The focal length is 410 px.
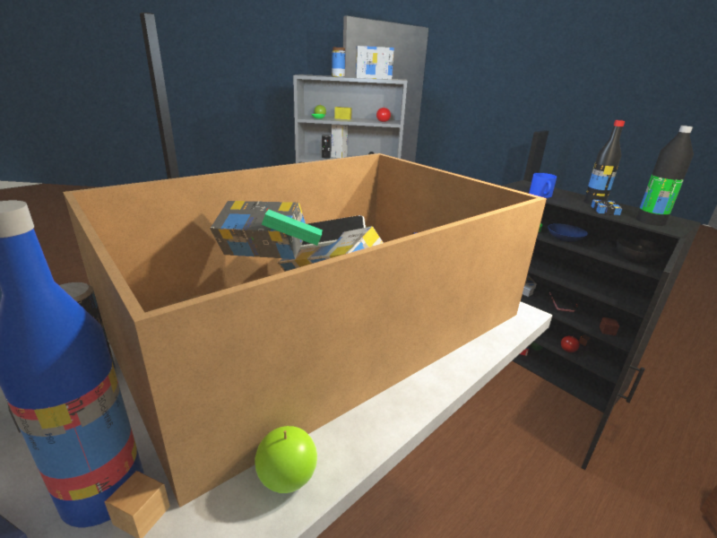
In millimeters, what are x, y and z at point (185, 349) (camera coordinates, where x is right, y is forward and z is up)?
(-145, 343, -67)

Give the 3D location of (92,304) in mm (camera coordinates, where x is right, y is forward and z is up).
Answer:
(-334, 516, -45)

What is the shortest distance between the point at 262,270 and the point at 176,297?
170 millimetres

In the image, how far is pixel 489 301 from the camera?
2.175 ft

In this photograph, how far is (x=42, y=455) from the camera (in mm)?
342

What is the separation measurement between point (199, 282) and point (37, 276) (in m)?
0.458

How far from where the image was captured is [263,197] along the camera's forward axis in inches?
30.43

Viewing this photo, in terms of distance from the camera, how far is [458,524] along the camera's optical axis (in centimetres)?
120.9

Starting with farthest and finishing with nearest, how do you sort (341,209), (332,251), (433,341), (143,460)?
(341,209) > (332,251) > (433,341) > (143,460)

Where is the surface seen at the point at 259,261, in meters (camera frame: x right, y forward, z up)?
(-0.198, 0.821, 0.015)

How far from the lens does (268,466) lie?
1.310ft

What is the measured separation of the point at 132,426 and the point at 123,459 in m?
0.117

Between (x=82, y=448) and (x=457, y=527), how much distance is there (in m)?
1.168

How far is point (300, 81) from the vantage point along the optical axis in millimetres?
2321

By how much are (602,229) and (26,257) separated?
1.848 metres

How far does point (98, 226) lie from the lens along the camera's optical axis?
617mm

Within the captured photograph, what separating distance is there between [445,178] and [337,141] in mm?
1778

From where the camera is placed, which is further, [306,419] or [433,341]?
[433,341]

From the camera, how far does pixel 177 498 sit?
40.4 cm

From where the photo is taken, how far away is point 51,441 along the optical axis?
33.5 centimetres

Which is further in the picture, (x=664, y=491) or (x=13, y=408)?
(x=664, y=491)

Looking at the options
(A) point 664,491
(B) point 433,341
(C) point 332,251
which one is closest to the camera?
(B) point 433,341
